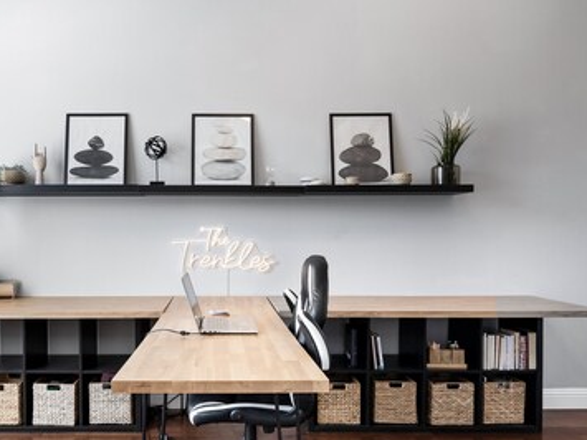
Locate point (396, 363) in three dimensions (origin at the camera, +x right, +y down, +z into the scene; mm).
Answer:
(627, 899, 3345)

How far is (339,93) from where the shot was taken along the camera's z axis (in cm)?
350

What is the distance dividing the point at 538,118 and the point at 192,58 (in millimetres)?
2303

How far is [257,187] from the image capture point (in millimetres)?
3149

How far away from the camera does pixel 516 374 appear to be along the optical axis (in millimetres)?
3272

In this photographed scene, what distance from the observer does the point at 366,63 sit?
3531 mm

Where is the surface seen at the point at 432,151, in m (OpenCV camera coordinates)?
(0.89, -0.45, 3.57)

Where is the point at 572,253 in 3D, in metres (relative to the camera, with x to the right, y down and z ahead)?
(1.81, 0.23, 3.65)

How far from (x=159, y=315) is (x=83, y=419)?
86 centimetres

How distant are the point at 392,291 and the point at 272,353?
1922 millimetres

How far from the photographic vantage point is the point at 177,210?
11.1ft

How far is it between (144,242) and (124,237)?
0.14m

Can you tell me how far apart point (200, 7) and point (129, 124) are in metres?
0.90

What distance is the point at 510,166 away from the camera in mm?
3620

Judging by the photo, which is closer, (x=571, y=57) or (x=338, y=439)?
(x=338, y=439)

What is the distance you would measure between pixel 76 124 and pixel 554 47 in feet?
10.4

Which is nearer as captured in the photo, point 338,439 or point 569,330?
point 338,439

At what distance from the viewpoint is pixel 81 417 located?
9.55 ft

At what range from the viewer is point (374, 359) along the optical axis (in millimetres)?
3148

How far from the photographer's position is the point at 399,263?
3.53 m
